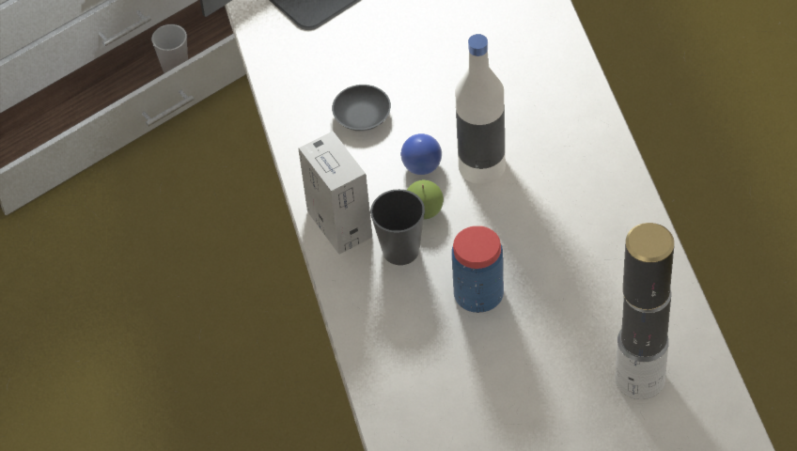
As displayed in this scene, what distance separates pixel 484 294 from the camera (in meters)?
3.141

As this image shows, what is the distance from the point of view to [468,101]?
3.182m

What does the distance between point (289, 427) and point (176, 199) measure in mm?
595

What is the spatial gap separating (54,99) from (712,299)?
1415mm

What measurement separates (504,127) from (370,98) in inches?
11.09

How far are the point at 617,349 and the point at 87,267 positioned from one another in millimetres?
1417

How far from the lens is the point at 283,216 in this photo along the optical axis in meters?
4.147

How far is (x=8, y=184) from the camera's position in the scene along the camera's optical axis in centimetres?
411.2

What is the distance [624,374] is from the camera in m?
3.039

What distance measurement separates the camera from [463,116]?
10.535 feet

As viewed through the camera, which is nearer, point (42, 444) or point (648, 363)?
point (648, 363)

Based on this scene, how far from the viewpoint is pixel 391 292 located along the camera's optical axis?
321.6 cm

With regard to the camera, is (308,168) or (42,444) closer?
(308,168)

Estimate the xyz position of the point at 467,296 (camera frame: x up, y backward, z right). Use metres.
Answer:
(-0.107, -3.150, 0.105)

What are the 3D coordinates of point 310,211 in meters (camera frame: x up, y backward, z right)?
(0.022, -3.299, -0.139)

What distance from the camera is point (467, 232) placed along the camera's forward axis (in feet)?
10.218

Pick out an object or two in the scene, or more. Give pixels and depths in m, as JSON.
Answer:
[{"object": "can", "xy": [648, 266], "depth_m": 2.806}, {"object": "cup", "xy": [398, 225], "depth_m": 3.259}]

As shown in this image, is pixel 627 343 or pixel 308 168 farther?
pixel 308 168
